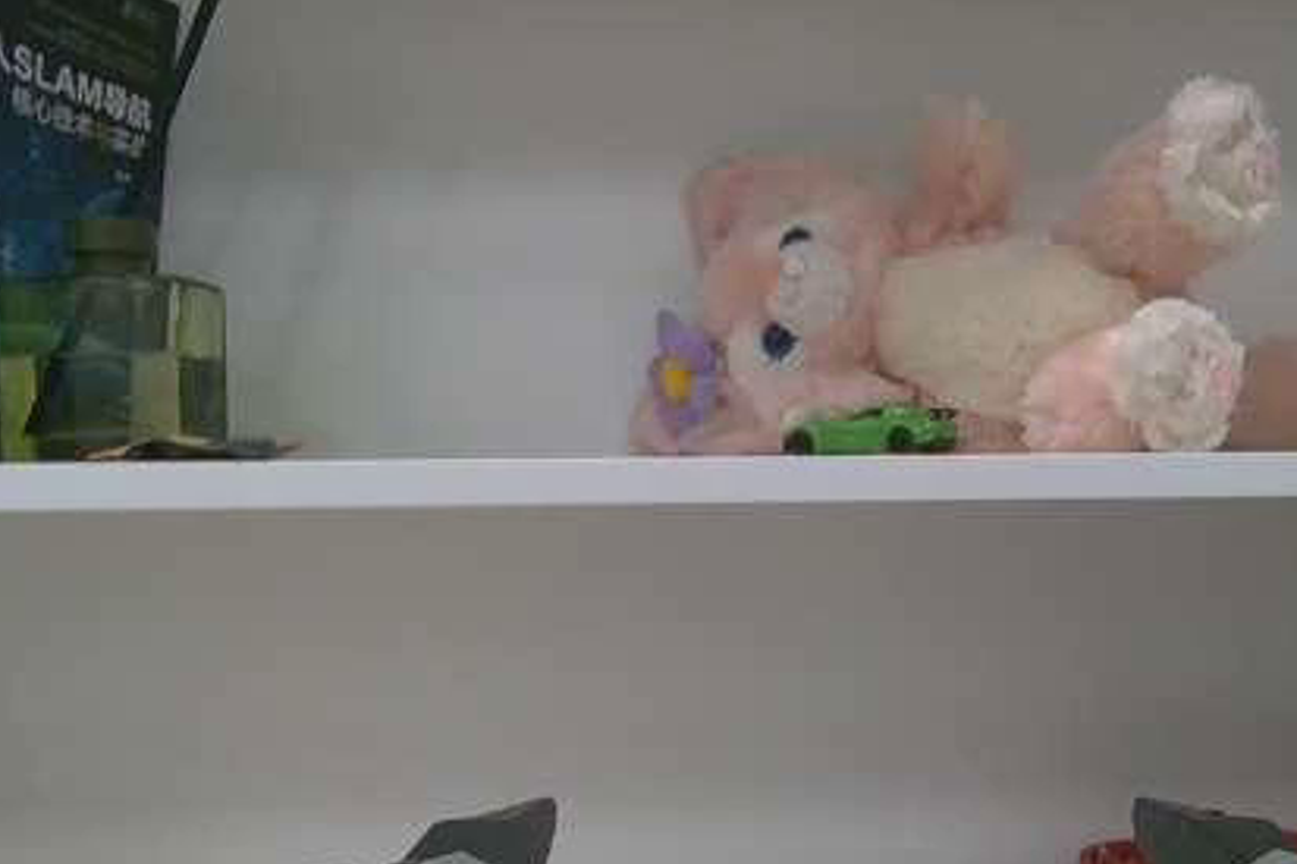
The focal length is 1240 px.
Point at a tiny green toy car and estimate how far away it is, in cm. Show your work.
Pixel: (887, 428)
Edges: (786, 434), (955, 427)
Size in the image = √((955 − 786)² + (434 − 427)²) = 169 px
Physical size ≈ 7.9 cm
Depth = focal length × physical size ÷ size in the image = 1240 × 7.9 ÷ 169 = 58.0 cm
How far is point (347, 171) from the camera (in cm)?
69.8
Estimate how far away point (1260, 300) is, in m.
0.73
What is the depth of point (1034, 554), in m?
0.74
